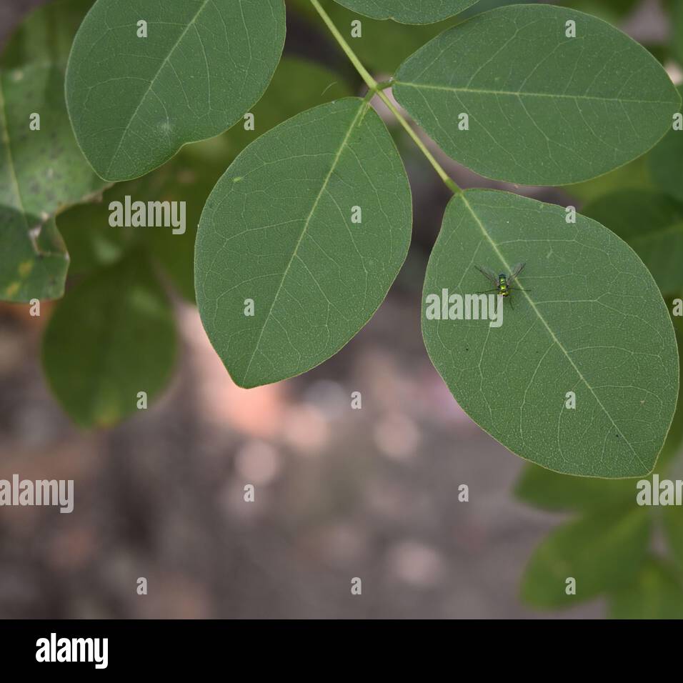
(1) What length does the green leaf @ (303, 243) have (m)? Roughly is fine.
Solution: 0.04
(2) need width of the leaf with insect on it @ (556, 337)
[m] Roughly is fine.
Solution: 0.03
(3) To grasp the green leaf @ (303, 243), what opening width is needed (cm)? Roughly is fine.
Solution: 3
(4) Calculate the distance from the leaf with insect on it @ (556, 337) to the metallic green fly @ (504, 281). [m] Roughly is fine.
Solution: 0.01
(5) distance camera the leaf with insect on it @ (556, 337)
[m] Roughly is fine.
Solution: 0.17
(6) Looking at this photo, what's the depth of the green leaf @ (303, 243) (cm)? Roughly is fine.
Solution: 17
